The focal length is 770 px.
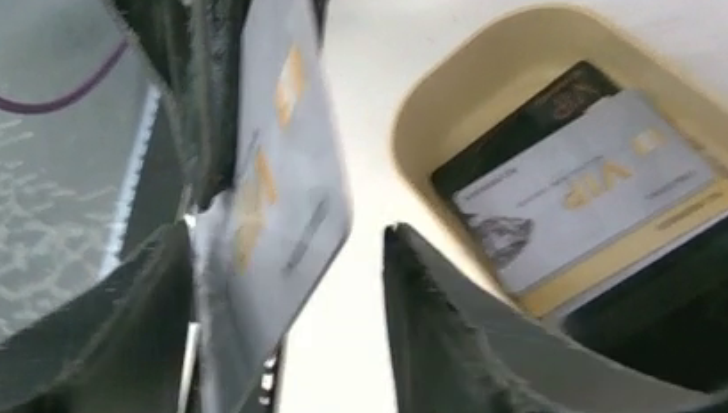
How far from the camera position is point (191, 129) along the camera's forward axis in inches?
5.43

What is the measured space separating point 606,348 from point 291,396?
134 millimetres

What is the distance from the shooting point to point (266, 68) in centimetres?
11.7

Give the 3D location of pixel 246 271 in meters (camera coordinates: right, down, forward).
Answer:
(-0.019, 0.010, 0.121)

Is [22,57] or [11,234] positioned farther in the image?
[22,57]

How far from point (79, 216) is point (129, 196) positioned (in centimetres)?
4.0

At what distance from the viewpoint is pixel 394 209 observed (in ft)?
1.187

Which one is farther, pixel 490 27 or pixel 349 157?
pixel 349 157

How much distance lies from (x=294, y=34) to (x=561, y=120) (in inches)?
9.59

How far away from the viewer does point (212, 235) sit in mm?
139

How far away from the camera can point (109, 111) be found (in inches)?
19.98

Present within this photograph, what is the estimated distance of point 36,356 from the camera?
8.1cm

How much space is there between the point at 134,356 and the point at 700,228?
24.4 cm

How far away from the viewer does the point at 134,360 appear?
0.087 meters

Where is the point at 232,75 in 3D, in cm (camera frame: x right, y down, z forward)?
(-2.3, -2.3, 13.0)

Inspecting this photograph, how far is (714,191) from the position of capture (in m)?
0.287

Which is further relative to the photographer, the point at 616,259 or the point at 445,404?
the point at 616,259

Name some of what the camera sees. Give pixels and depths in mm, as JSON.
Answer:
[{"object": "grey-and-gold card", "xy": [593, 194], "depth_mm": 308}, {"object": "tan tray", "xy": [454, 98], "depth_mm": 344}]
